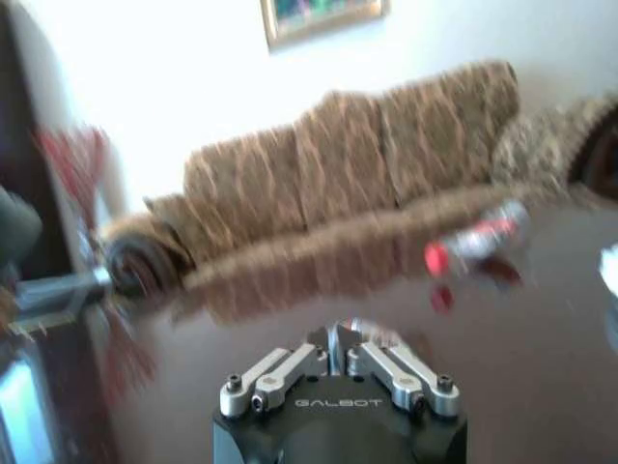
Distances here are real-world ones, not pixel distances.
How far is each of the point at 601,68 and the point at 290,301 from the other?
2.42 metres

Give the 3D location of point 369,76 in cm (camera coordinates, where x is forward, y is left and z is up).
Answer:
(206.9, -38.2, 79.5)

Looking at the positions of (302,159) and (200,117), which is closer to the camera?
(302,159)

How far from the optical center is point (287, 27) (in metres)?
2.08

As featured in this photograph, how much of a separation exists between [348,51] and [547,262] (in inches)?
73.55

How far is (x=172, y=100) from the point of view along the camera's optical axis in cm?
220.0

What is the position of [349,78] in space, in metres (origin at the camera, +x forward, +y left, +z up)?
(2.083, -0.249, 0.790)

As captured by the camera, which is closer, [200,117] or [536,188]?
[536,188]

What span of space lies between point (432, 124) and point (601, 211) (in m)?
1.21

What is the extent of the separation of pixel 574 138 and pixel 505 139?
48.0 centimetres

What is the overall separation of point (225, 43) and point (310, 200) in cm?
105.3

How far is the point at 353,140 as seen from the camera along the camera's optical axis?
1821 millimetres

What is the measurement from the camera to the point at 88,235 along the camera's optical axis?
2.16 m

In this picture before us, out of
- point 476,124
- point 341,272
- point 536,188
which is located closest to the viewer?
point 341,272

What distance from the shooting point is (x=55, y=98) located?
7.474 feet

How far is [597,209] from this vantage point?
24.83 inches

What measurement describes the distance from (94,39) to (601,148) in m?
2.92

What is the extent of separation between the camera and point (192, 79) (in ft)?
7.12

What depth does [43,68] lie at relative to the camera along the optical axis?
226.2 centimetres

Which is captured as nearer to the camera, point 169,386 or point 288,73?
point 169,386

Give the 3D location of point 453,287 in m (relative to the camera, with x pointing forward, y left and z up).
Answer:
(0.465, -0.211, -0.056)

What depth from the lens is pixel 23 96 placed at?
2221 millimetres

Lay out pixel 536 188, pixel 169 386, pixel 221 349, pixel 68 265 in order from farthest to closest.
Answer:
pixel 68 265, pixel 536 188, pixel 221 349, pixel 169 386
